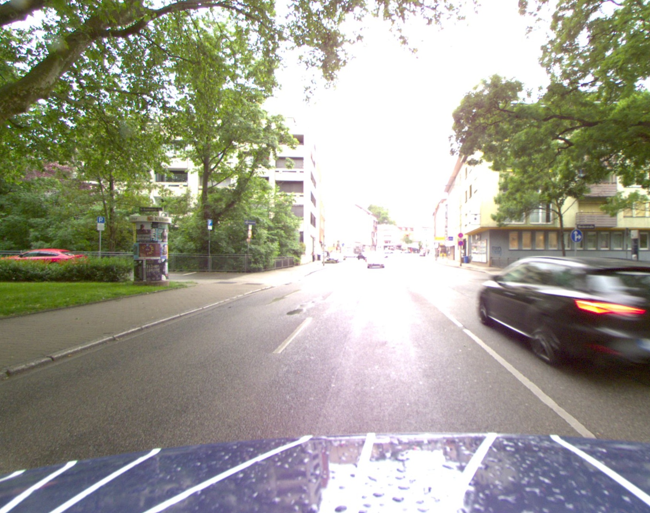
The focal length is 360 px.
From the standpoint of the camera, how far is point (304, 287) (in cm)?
1742

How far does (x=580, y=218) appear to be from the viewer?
3026cm

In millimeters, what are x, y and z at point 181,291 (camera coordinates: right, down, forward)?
(-5493, 1400, 15171)

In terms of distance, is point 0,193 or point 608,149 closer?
point 608,149

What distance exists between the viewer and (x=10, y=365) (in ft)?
19.7

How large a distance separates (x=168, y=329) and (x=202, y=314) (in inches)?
75.2

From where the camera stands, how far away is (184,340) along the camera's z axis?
7.54 meters

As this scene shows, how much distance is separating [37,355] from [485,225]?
1273 inches

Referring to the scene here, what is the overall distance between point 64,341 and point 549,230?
36388mm

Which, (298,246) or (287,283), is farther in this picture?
(298,246)

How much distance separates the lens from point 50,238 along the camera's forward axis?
3108cm

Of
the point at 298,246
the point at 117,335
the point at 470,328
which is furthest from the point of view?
the point at 298,246

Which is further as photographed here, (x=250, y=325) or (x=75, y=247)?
(x=75, y=247)

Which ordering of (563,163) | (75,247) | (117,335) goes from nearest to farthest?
(117,335) < (563,163) < (75,247)

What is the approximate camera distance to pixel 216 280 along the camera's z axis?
2009 cm

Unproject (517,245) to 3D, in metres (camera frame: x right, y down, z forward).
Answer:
(18.80, -1.03, 32.39)

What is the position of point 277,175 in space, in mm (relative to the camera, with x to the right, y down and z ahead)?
(-5573, -10428, 46996)

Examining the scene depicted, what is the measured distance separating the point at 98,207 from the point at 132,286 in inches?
899

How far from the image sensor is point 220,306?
11.8 meters

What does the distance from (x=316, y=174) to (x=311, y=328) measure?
5501 cm

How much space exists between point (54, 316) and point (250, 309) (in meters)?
4.57

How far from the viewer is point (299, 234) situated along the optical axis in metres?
41.2

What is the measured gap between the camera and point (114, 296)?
12.4 meters
